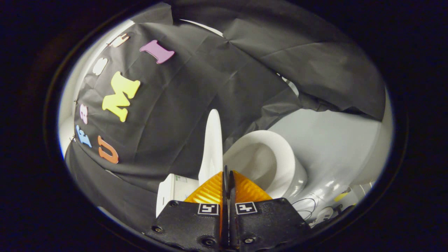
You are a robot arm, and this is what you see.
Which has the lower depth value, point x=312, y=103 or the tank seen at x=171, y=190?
the tank seen at x=171, y=190

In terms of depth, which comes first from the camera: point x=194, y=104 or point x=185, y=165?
point x=194, y=104

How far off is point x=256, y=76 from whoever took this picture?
0.791 metres

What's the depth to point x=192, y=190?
0.470 metres

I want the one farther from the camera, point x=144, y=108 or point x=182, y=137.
point x=182, y=137

